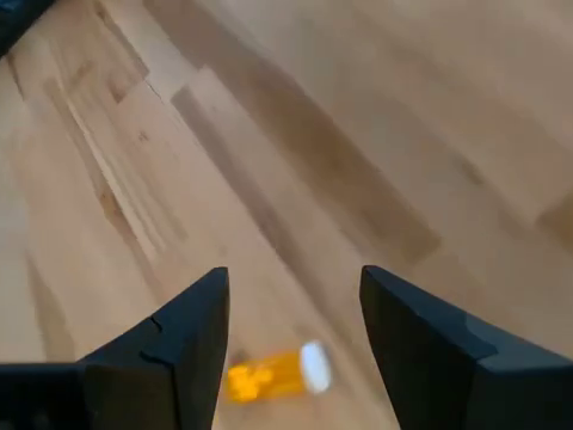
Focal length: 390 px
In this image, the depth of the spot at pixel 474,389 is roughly 0.061 metres.
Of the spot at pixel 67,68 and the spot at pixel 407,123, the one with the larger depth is the spot at pixel 67,68.
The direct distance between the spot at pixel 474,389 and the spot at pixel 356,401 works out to 0.192 metres.
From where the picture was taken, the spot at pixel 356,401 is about 0.233 metres away.
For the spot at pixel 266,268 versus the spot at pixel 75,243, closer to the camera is the spot at pixel 266,268.
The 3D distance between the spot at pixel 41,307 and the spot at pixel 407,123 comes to 0.331 metres.
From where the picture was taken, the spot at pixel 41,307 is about 0.323 metres away.
